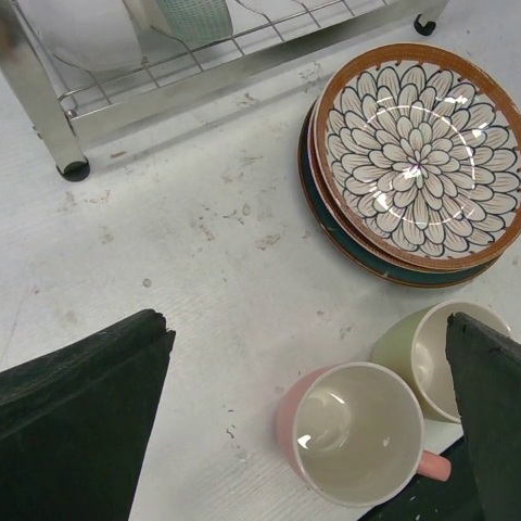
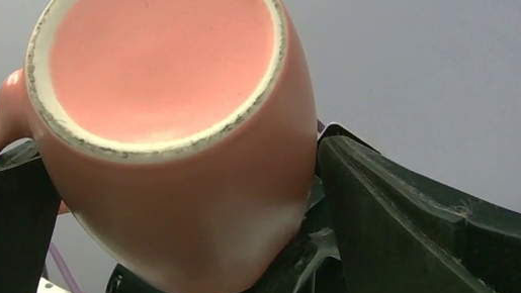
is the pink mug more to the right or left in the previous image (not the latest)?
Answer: Right
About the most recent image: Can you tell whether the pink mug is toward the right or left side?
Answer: Left
